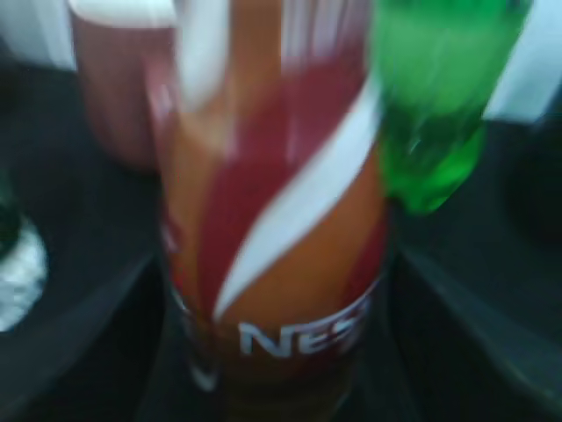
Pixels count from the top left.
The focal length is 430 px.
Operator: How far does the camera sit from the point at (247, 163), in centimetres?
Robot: 8.2 centimetres, roughly.
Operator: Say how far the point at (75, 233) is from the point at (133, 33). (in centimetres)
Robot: Around 10.7 centimetres, point to point.
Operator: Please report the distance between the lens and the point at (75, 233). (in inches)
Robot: Somewhere near 9.0 inches.
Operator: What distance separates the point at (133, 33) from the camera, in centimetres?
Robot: I'd say 19.2 centimetres.
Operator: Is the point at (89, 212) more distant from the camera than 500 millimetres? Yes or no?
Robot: No
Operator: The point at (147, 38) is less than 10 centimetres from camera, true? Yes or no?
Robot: No
